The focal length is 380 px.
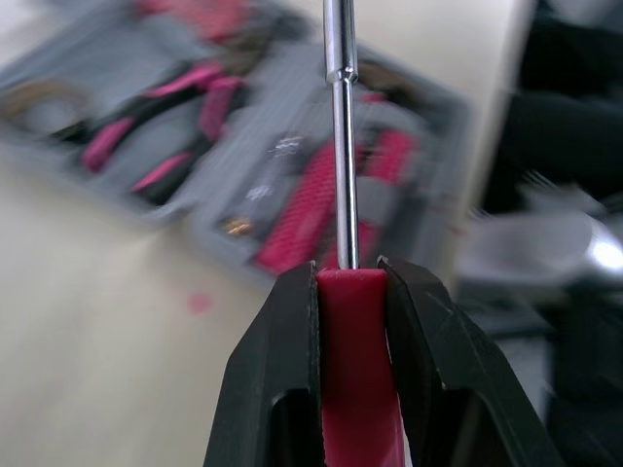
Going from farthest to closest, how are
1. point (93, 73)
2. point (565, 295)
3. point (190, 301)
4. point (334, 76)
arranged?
1. point (565, 295)
2. point (93, 73)
3. point (190, 301)
4. point (334, 76)

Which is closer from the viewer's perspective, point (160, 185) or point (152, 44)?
point (160, 185)

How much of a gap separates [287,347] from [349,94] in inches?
2.61

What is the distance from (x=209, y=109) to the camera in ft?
0.703

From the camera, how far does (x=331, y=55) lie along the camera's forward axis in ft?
0.322

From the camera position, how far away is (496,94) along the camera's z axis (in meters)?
0.299

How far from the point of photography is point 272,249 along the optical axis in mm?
177

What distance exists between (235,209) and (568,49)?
0.960 meters

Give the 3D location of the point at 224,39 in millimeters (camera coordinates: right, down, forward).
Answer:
(-59, -127, 243)

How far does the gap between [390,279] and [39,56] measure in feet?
0.785

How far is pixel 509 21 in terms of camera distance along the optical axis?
36.5 centimetres

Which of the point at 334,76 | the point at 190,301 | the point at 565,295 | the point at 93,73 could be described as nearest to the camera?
the point at 334,76

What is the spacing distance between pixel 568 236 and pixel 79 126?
1.348 ft

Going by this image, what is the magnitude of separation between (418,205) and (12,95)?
224mm

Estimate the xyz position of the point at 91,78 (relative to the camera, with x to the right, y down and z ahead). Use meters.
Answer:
(-0.127, -0.089, 0.211)

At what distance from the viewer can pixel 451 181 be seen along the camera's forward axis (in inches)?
9.55

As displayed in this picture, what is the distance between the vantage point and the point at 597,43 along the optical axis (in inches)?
31.87

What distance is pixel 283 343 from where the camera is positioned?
6.4 cm

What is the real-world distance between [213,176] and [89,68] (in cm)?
10.6

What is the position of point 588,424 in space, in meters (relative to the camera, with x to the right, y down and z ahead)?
(0.186, 0.129, 0.256)

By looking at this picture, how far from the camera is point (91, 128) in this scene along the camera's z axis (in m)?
0.194

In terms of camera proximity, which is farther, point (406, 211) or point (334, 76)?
point (406, 211)

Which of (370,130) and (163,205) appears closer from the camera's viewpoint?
(163,205)
